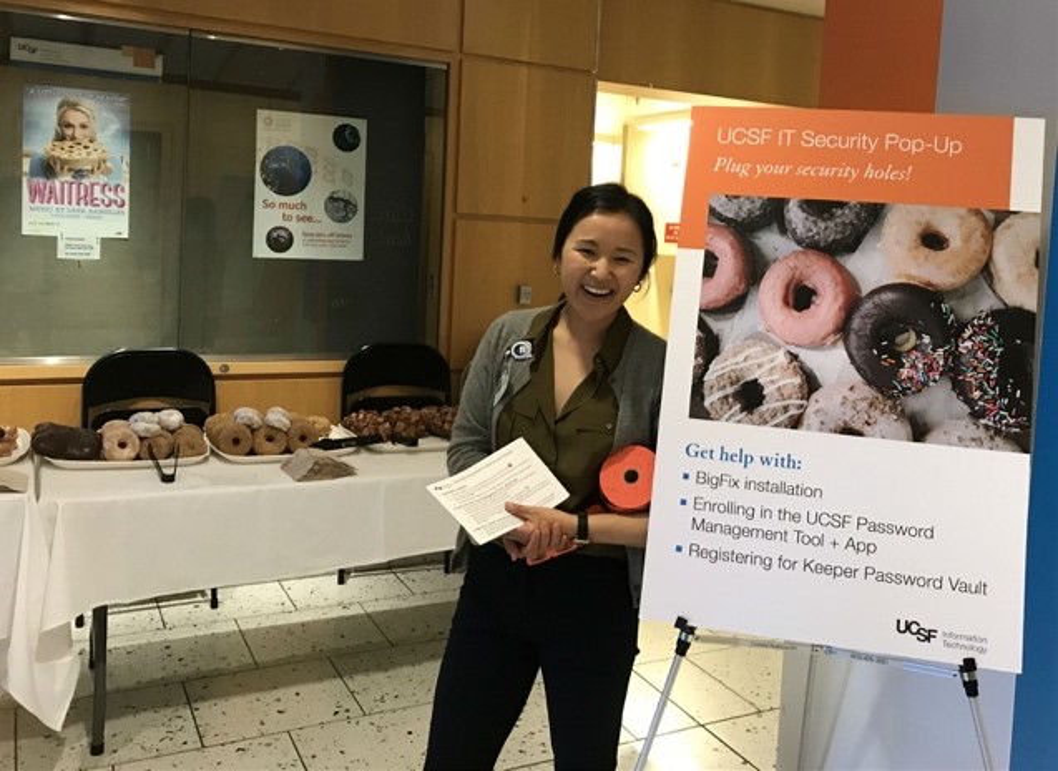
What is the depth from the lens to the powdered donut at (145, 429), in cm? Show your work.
Edges: (131, 429), (162, 427)
Actual span across the view ≈ 9.6 cm
Span in pixels = √((162 - 131)² + (429 - 427)²) = 31 px
Focal length ≈ 950 px
Depth = focal length × actual span / span in pixels = 950 × 9.6 / 31 = 294.2 cm
